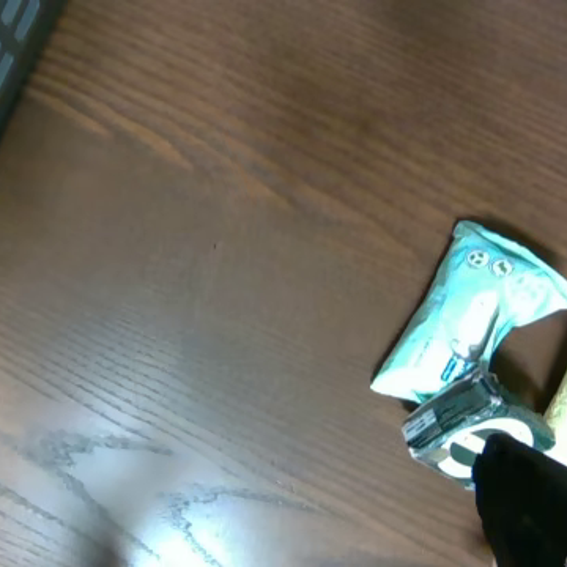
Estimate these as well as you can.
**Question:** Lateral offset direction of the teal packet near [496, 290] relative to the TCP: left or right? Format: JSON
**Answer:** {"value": "right"}

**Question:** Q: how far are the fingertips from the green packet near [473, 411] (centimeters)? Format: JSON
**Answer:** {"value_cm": 24.7}

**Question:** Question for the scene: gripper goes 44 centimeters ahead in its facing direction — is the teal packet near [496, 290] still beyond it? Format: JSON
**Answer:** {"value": false}

